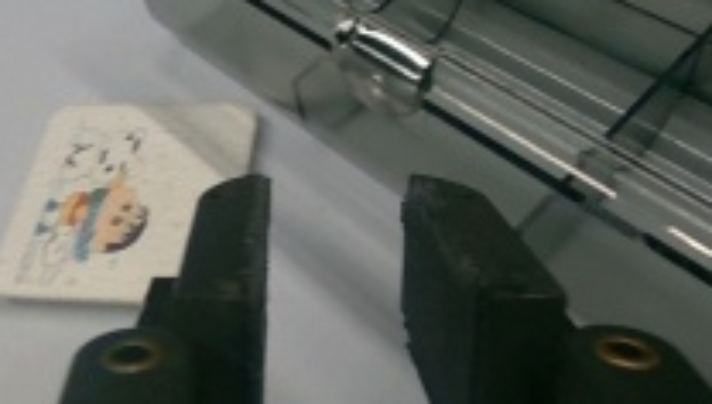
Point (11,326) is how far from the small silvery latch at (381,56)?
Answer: ~10.4 cm
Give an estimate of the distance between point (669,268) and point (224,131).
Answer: ~11.1 cm
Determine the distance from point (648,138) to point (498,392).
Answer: ~11.7 cm
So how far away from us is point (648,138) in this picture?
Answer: ~17.7 cm
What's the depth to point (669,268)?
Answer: ~11.4 cm
